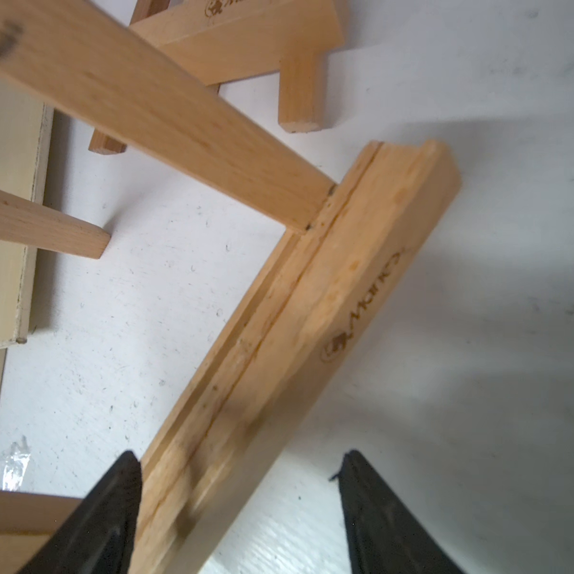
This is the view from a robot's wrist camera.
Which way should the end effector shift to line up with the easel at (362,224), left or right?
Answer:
right
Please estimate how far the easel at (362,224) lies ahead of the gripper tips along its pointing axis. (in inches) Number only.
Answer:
1.0
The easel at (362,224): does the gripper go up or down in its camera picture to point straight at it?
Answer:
up
